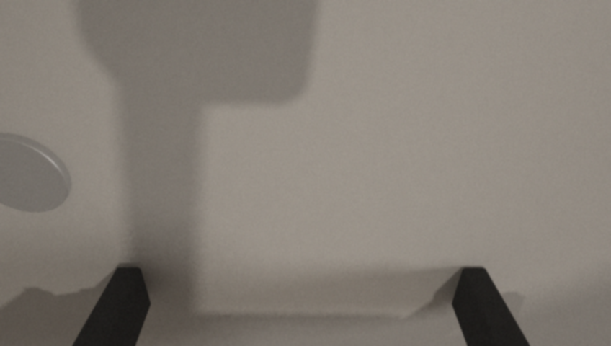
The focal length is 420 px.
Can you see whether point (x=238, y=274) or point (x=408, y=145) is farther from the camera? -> point (x=238, y=274)
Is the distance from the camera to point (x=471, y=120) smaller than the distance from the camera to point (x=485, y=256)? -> yes
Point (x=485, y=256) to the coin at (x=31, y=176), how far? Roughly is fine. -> 11 cm
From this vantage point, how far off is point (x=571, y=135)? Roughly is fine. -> 8 cm
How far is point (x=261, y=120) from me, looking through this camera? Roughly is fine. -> 8 cm
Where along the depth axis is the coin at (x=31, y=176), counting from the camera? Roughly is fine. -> 9 cm
